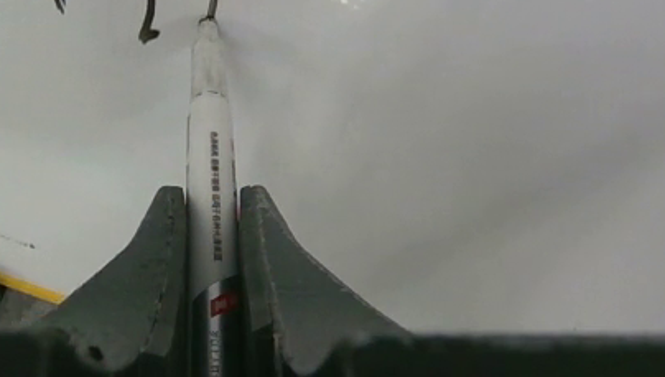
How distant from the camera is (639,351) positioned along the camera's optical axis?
36 mm

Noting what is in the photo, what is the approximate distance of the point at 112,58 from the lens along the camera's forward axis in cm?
18.3

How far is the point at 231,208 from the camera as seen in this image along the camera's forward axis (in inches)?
4.90

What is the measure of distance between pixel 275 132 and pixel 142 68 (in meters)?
0.041

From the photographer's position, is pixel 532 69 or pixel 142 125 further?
pixel 142 125

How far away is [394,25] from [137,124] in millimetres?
80

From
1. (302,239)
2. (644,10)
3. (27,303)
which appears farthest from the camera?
(27,303)

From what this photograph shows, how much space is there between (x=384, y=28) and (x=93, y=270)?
147mm

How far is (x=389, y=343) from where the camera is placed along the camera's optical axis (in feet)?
0.112

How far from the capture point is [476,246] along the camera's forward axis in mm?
223

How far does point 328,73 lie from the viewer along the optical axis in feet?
0.594

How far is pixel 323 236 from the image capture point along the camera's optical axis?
228 mm

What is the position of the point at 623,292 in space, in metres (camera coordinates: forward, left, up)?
(0.230, -0.085, -0.030)

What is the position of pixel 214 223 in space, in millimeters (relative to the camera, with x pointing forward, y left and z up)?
(116, 19, -6)

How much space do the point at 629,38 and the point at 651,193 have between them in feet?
0.166

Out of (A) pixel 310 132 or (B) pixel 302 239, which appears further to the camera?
(B) pixel 302 239

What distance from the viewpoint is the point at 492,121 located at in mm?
188

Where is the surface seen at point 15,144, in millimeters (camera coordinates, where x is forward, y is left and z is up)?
(211, 99, 14)

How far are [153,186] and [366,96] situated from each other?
0.250 feet

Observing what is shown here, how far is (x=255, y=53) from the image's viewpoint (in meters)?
0.178

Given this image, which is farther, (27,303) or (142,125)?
(27,303)

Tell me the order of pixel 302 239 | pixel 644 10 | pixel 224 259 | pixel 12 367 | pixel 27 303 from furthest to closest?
pixel 27 303 > pixel 302 239 > pixel 644 10 > pixel 224 259 > pixel 12 367

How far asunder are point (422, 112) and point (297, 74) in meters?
0.034
